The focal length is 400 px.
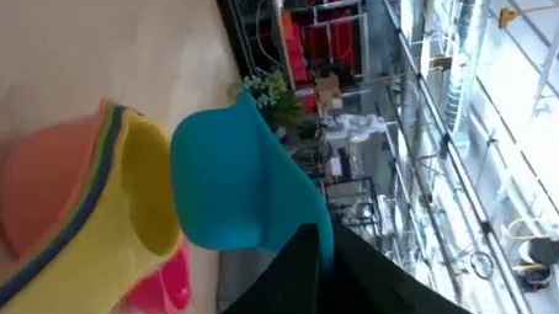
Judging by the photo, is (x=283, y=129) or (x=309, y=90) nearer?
(x=283, y=129)

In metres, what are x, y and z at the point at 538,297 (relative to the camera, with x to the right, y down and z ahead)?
(2.570, 1.392, 3.878)

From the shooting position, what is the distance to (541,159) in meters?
3.76

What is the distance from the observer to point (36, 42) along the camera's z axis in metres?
0.22

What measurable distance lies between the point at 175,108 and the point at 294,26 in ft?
10.92

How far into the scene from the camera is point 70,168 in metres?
0.17

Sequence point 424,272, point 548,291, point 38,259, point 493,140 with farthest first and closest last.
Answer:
point 424,272 → point 493,140 → point 548,291 → point 38,259

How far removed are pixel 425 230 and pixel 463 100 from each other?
1.60 metres

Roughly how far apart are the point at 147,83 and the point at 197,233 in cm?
24.8

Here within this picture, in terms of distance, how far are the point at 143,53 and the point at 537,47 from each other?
4.24m

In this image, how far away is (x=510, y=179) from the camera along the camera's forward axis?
13.637 ft

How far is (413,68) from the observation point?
4.75 m

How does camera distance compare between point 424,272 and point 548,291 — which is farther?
point 424,272

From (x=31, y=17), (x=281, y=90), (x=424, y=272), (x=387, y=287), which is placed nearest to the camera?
(x=387, y=287)

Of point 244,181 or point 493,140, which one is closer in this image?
point 244,181

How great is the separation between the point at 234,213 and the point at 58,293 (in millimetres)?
60

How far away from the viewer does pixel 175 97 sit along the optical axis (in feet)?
1.35

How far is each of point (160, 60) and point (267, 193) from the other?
0.30 meters

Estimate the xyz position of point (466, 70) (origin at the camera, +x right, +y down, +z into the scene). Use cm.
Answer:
(211.6, -97.6, 454.4)

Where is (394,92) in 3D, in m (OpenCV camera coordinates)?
(1.398, -0.775, 4.872)

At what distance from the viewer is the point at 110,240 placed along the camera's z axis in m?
0.15

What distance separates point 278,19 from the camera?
332.3 centimetres

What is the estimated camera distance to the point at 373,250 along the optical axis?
8.5cm
